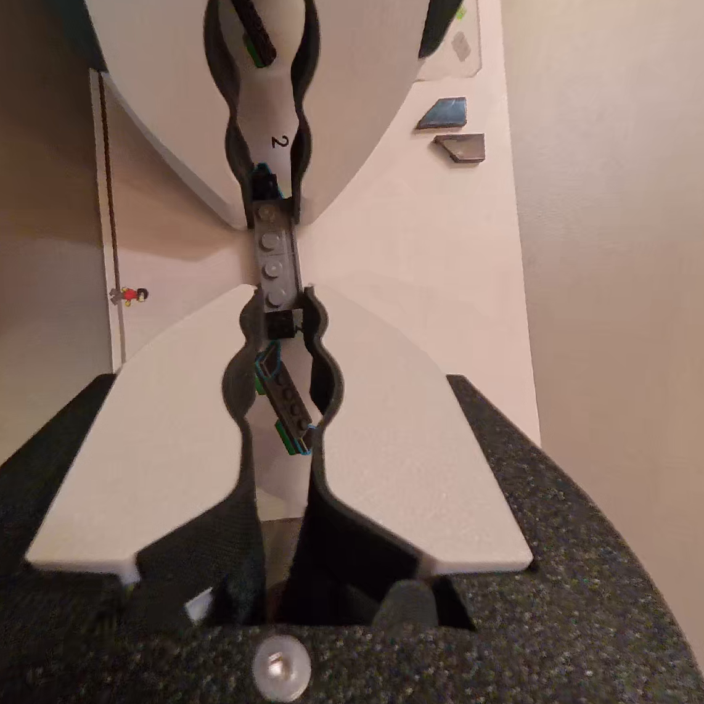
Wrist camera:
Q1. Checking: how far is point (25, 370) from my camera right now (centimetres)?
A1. approximately 13.7 centimetres

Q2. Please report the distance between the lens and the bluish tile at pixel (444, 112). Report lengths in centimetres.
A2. approximately 15.1 centimetres

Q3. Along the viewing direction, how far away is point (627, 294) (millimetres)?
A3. approximately 165 millimetres

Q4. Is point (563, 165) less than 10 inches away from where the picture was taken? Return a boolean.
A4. true

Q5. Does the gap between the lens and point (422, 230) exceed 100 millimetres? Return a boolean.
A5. true

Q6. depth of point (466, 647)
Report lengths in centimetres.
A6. approximately 5.6 centimetres

